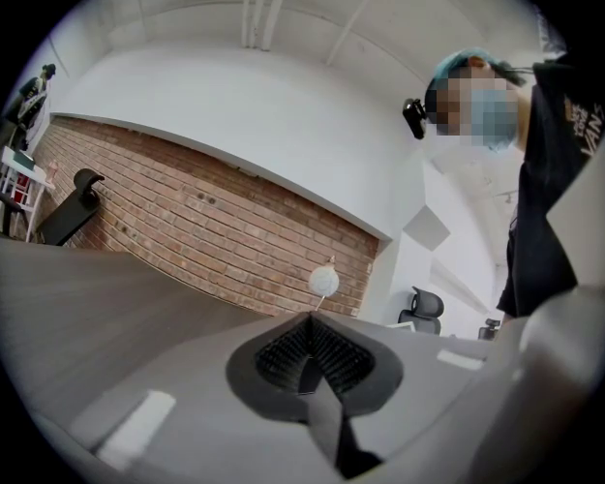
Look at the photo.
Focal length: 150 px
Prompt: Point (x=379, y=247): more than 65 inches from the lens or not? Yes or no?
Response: no

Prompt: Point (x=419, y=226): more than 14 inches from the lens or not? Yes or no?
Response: yes

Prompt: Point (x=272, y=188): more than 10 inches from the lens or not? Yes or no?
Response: yes

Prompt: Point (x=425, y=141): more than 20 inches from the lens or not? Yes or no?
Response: yes

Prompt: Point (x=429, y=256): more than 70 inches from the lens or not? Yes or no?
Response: no

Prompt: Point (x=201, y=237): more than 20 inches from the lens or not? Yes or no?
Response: yes

